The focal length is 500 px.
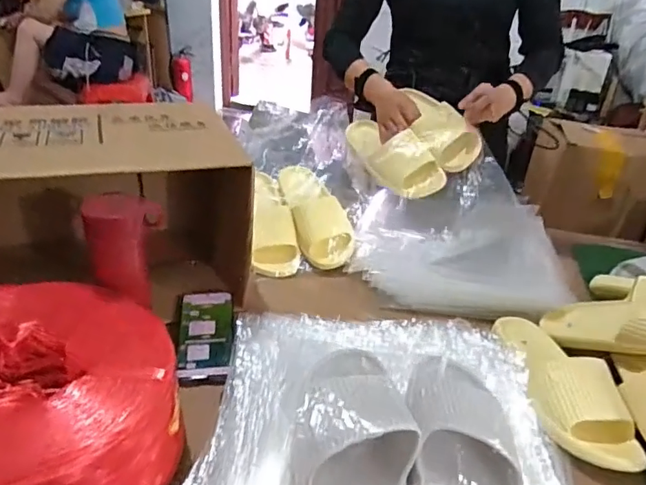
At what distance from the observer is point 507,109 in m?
1.057

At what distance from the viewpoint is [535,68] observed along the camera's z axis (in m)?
1.188

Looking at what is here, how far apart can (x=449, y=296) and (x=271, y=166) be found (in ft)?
1.603

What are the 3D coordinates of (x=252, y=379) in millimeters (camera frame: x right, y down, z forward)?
(-81, 157, 577)

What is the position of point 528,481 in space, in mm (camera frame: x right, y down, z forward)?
(211, 246, 518)

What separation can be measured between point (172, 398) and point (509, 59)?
1.096 metres

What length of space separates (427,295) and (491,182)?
287 millimetres

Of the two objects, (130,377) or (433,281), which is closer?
(130,377)

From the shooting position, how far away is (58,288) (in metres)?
0.611

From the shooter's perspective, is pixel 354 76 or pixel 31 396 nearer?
pixel 31 396

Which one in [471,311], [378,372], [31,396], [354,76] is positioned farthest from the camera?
[354,76]

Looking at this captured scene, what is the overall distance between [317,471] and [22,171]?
1.634 ft

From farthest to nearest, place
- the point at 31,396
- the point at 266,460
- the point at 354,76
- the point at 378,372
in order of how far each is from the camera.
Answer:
the point at 354,76, the point at 378,372, the point at 266,460, the point at 31,396

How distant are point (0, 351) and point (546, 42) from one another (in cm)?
121.3

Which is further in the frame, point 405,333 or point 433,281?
point 433,281

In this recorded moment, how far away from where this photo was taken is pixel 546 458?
54.8 centimetres

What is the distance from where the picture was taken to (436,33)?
121.4 cm

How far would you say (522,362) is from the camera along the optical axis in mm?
660

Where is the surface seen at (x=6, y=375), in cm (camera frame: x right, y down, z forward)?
(-31.5, 13.2, 50.1)

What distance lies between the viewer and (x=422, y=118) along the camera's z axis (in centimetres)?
102.5

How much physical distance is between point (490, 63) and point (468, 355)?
32.70 inches

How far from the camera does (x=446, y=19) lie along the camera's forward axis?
1.206 m

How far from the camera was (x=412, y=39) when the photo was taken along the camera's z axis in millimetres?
1226
